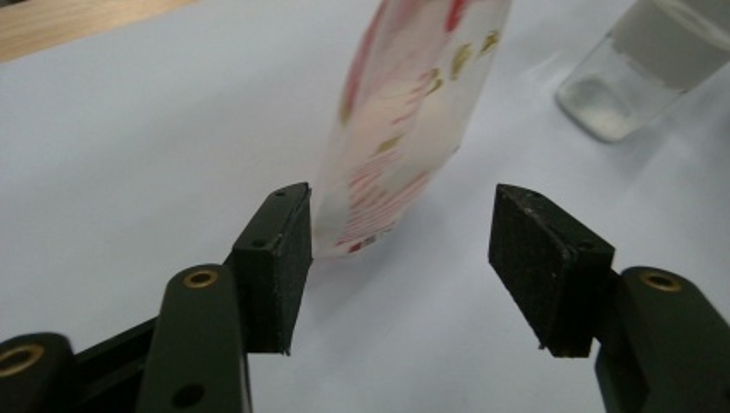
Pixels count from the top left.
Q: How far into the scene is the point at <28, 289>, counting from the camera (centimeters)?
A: The point at <28, 289> sits about 18.1 cm away.
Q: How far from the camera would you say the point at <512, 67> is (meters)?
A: About 0.342 m from the camera.
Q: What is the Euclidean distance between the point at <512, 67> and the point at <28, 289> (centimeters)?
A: Roughly 38.1 cm.
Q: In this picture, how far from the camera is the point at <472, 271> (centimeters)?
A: Depth: 23.4 cm.
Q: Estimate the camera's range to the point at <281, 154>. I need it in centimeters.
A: It's roughly 24.7 cm from the lens.
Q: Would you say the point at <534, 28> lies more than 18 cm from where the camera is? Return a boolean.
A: True
